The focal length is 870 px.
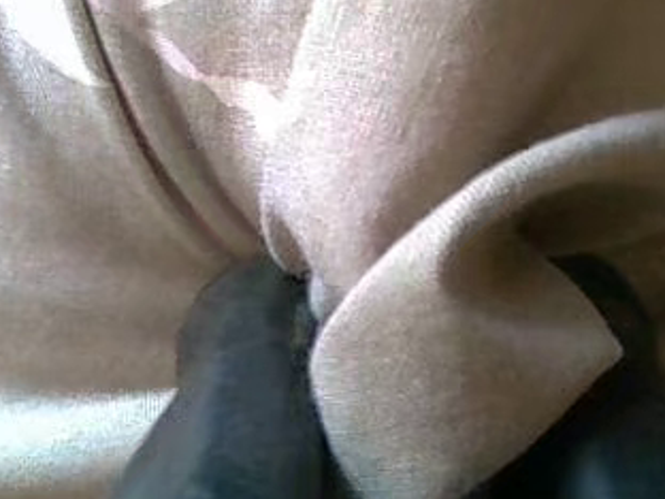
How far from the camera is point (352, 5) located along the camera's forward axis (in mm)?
66

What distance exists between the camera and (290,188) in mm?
73

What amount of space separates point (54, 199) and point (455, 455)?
5.7cm

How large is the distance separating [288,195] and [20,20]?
0.04 meters

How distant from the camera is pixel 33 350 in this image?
10.2cm

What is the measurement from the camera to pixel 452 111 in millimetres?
62

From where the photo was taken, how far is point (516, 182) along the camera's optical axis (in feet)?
0.20

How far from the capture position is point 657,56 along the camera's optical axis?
0.07 meters

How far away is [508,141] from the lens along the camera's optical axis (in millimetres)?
64

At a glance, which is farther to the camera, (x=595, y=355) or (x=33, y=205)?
(x=33, y=205)

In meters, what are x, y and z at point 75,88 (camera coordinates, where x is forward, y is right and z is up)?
(0.092, -0.027, 0.017)

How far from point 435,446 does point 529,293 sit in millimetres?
13

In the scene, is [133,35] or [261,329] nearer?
[261,329]

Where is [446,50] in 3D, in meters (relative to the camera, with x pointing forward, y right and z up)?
(0.061, 0.008, 0.015)

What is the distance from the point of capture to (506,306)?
0.06 m

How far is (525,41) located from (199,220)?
4.4 centimetres

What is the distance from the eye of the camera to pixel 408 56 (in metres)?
0.06

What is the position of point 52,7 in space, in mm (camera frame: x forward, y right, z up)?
(91, -30, 26)
